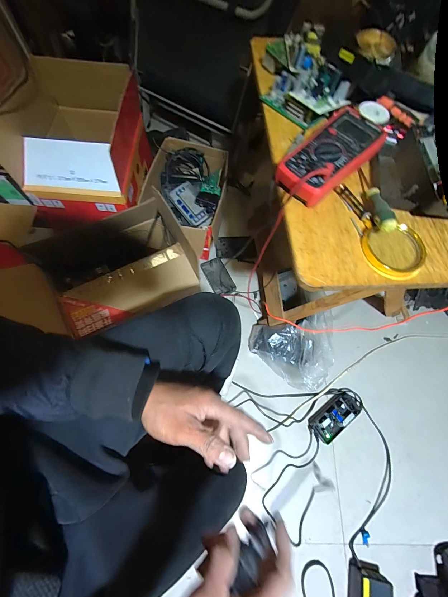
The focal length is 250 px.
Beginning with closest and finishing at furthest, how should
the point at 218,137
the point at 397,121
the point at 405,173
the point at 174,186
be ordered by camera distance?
the point at 405,173
the point at 397,121
the point at 174,186
the point at 218,137

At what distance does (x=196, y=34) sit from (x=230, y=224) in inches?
23.97

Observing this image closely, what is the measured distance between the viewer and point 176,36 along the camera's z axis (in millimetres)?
820

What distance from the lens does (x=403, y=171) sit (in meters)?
0.43

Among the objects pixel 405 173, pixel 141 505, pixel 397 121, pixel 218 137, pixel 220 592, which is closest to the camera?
pixel 220 592

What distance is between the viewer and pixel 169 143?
92.2cm

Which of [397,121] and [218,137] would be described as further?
[218,137]

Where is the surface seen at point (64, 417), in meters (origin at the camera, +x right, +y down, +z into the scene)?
(-0.194, 0.145, 0.306)

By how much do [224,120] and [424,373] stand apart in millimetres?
1238

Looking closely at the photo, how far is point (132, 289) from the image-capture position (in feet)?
1.98

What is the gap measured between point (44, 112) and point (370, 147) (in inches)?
40.11

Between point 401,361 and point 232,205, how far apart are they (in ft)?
2.88

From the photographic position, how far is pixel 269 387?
0.81m

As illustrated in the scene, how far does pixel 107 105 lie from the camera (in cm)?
82.5

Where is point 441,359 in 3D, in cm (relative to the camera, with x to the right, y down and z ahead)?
(75.3, 21.3, 87.2)

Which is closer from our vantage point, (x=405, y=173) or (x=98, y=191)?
(x=405, y=173)

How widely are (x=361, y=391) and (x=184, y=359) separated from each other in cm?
71.8

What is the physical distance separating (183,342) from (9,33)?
2.987ft

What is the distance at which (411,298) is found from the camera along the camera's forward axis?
90.7 cm

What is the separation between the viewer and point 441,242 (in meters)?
0.40

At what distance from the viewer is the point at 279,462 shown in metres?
0.73

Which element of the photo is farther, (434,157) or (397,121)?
(397,121)

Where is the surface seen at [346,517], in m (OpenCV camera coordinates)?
(0.344, 0.616, 0.707)
